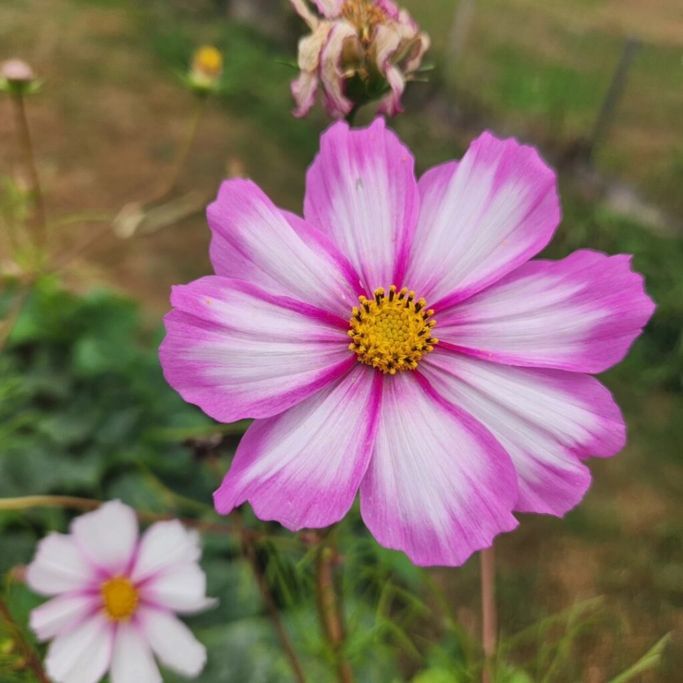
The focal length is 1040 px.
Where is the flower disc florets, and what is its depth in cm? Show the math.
Pixel: (392, 331)
Endpoints: (349, 345), (433, 314)
Apparent size = sqrt((433 - 349)^2 + (345 - 314)^2) = 90 px
Real size: about 1.5 cm
Depth = focal length * real size / apparent size = 1040 * 1.5 / 90 = 17.3 cm
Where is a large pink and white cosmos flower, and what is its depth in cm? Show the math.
Pixel: (389, 351)
Endpoints: (171, 313), (621, 358)
Apparent size = sqrt((621 - 171)^2 + (358 - 313)^2) = 452 px
Real size: about 7.2 cm
Depth = focal length * real size / apparent size = 1040 * 7.2 / 452 = 16.6 cm
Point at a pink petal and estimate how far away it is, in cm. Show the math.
Pixel: (553, 314)
Endpoints: (438, 333), (649, 300)
Apparent size = sqrt((649 - 438)^2 + (333 - 300)^2) = 214 px
Real size: about 3.4 cm
Depth = focal length * real size / apparent size = 1040 * 3.4 / 214 = 16.5 cm
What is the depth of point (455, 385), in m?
0.17
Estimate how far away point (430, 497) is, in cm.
15.6
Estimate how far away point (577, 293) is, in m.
0.16
